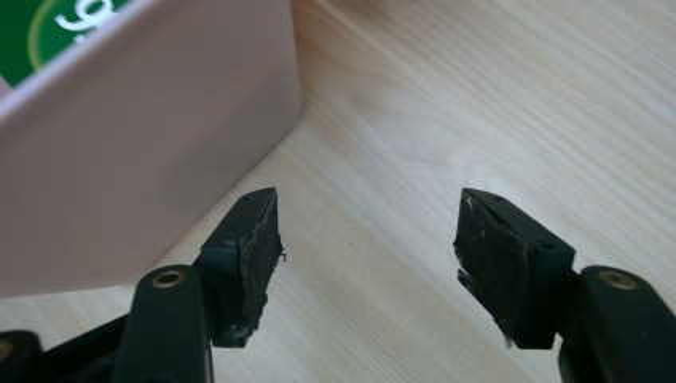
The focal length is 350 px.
Where in the image do you see a pink wall, and how far from the camera (in centimetres)?
(145, 134), 11 cm
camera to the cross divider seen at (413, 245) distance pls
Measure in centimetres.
This photo doesn't show any cross divider.
